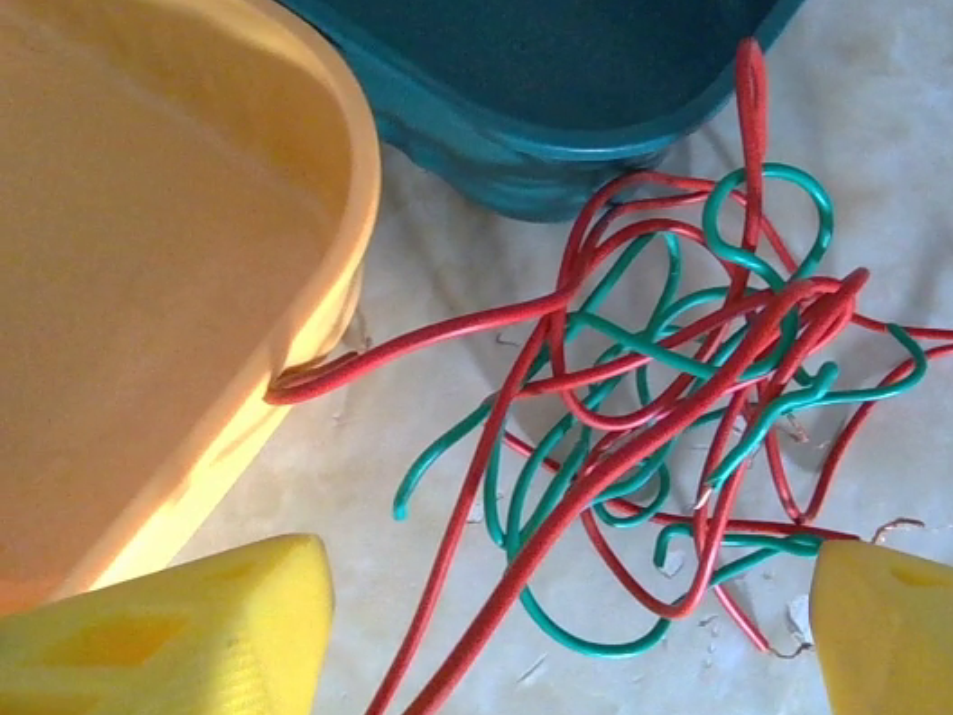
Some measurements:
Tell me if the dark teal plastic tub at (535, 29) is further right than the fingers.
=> No.
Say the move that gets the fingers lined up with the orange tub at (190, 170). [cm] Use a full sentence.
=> The alignment correction needed for the orange tub at (190, 170) in the end effector's frame is 11.2 cm left and 2.0 cm up.
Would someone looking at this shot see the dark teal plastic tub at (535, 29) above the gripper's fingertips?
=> Yes.
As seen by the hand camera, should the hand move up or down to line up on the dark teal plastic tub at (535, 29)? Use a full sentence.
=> Going by the hand-eye camera, the hand must shift toward the dark teal plastic tub at (535, 29) up.
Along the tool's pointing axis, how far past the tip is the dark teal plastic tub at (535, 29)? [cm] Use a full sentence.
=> For the fingertips to be even with the dark teal plastic tub at (535, 29), the arm must advance 19.0 cm.
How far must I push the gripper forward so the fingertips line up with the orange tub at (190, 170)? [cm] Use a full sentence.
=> Along the gripper's pointing direction, the orange tub at (190, 170) lies ahead of the fingertips by 13.4 cm.
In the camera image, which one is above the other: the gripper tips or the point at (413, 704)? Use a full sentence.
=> The gripper tips appear above the point at (413, 704) in the camera image.
